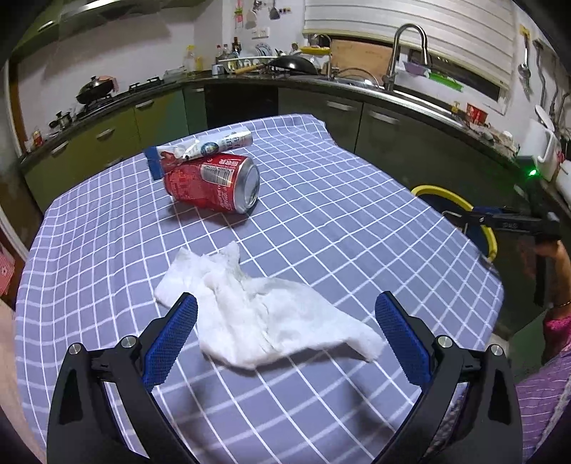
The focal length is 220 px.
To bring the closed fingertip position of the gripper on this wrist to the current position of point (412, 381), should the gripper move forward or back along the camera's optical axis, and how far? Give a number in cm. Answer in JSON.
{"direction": "back", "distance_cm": 6.9}

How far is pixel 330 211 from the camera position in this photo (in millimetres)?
263

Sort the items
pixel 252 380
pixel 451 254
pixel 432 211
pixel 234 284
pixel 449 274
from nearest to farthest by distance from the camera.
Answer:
pixel 252 380 → pixel 234 284 → pixel 449 274 → pixel 451 254 → pixel 432 211

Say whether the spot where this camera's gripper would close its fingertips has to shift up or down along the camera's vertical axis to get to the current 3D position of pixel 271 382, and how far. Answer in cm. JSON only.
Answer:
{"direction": "down", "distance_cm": 7.1}

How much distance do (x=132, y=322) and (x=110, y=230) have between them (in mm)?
152

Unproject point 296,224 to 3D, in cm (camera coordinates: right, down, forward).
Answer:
(1.6, -1.3, 24.7)

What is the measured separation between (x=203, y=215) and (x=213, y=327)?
149 millimetres

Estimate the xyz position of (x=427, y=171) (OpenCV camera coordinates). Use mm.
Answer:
(526, -236, 647)

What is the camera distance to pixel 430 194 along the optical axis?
41.8 cm

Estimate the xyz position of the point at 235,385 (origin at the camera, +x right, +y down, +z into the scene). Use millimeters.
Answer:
(-34, 108, 130)

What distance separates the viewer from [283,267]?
206 mm

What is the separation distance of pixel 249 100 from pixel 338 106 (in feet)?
1.62

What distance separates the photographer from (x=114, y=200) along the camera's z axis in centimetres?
28.0

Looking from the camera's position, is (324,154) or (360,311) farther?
(324,154)

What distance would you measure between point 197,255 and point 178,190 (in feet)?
0.28

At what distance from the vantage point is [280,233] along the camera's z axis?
237 millimetres

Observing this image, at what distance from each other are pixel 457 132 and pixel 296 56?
37.92 inches

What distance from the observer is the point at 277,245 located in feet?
0.74

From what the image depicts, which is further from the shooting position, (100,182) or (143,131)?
(143,131)

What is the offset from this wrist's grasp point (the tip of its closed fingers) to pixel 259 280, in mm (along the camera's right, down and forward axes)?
(-17, -1, 36)

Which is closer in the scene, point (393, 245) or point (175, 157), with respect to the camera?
point (175, 157)

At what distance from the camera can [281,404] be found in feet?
0.40

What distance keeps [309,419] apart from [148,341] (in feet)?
0.40

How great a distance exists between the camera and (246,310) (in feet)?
0.50

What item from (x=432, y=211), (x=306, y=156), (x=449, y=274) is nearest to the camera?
(x=449, y=274)

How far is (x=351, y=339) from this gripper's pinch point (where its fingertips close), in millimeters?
63

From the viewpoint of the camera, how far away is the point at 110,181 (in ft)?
0.98
